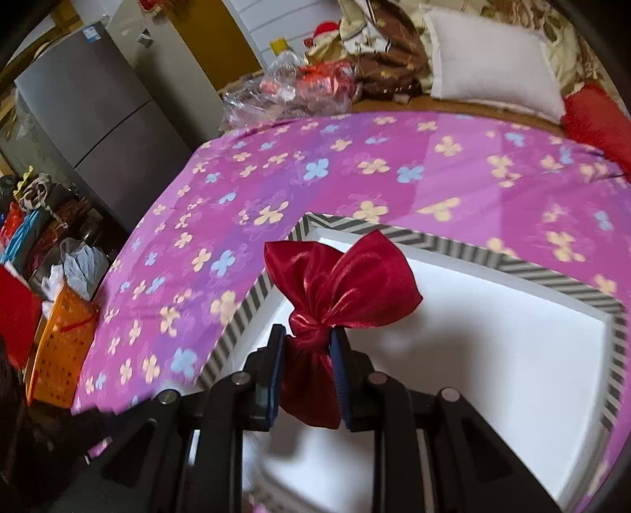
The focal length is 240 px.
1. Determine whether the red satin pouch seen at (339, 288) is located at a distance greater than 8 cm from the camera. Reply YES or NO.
YES.
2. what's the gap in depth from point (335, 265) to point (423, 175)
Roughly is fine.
14 cm.
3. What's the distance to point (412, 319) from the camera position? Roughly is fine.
17 cm.
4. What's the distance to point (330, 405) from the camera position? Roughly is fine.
11 cm.
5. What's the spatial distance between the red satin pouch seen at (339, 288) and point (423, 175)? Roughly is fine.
23 cm.
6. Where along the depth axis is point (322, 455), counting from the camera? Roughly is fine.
14 cm.
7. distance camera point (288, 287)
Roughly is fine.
12 cm.
